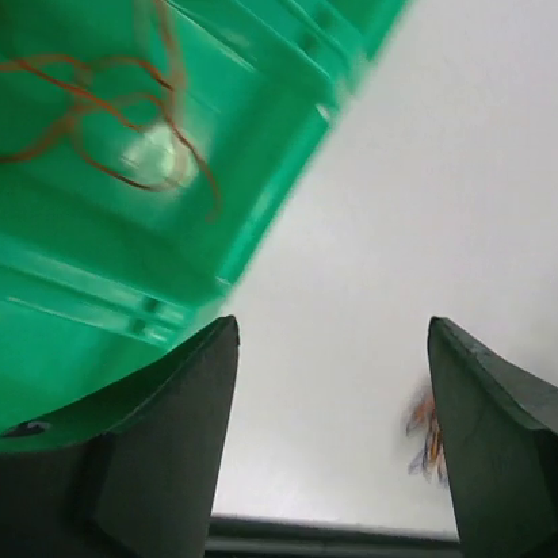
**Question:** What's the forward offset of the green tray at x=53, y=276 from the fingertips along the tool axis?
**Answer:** About 26 millimeters

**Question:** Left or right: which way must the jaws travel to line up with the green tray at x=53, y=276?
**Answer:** Left

